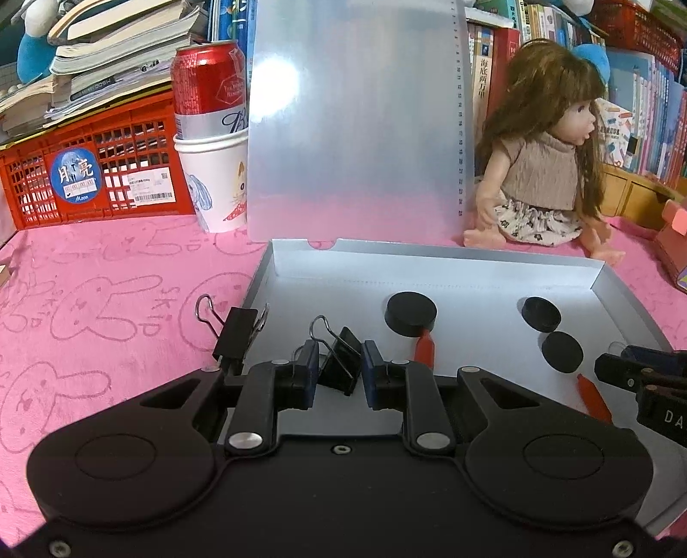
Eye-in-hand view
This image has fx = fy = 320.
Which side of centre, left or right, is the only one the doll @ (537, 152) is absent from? left
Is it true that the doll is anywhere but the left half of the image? yes
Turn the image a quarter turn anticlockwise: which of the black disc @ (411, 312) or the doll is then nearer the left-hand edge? the doll
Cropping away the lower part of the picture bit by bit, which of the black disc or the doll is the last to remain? the doll
